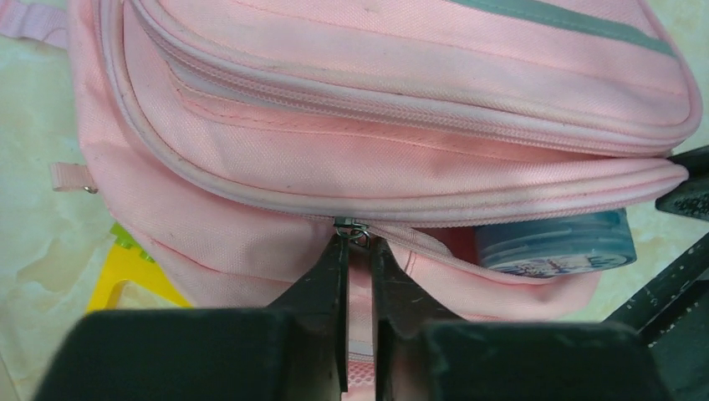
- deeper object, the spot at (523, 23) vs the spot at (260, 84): the spot at (523, 23)
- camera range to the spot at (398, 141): 0.124 metres
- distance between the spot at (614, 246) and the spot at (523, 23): 0.091 metres
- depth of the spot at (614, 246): 0.136 metres
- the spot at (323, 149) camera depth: 0.121 metres
